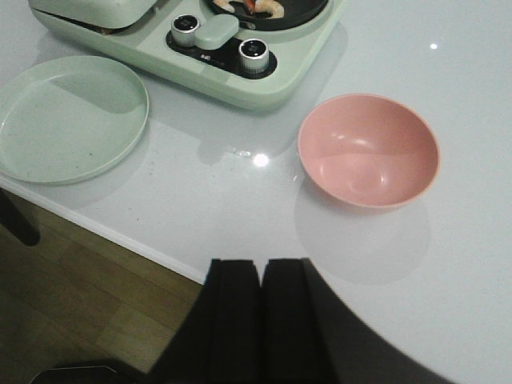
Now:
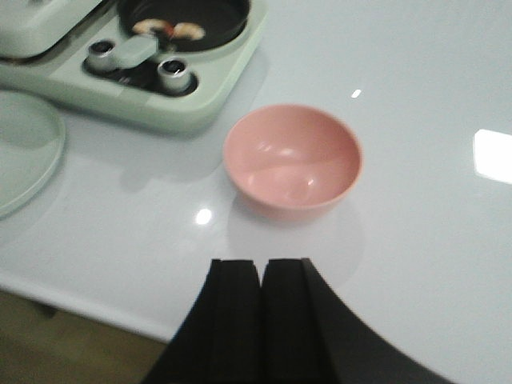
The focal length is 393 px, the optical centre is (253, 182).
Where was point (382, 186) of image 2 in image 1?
[454, 185]
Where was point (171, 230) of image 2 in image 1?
[241, 205]
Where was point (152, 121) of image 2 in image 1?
[231, 97]
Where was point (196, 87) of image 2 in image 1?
[274, 69]
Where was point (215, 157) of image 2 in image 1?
[287, 136]
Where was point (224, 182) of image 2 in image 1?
[293, 163]
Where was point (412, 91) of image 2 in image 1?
[505, 81]
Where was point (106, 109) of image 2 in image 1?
[190, 81]
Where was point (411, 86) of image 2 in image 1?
[505, 75]
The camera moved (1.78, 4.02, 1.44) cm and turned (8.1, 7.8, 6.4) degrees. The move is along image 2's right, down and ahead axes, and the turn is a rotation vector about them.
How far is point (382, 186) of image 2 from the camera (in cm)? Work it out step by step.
In image 1: (454, 185)
Lens distortion: small
Corrected for the turn = (454, 185) rotated by (-8.1, -7.8, -6.4) degrees = (394, 221)
Shift in y = 221 - 186 = 35 px
Pixels from centre = 221 - 182 = 39 px
Depth = (focal length · move down - pixels from centre · move ahead) / shift = (393 · 4.02 - 39 · 1.44) / 35 = (1579.86 - 56.16) / 35 = 1523.7 / 35 = 43.5 cm
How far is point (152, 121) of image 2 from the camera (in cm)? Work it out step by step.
In image 1: (231, 97)
Lens distortion: small
Corrected for the turn = (231, 97) rotated by (-8.1, -7.8, -6.4) degrees = (171, 159)
Shift in y = 159 - 121 = 38 px
Pixels from centre = 159 - 182 = -23 px
Depth = (focal length · move down - pixels from centre · move ahead) / shift = (393 · 4.02 - (-23) · 1.44) / 38 = (1579.86 - (-33.12)) / 38 = 1612.98 / 38 = 42.4 cm
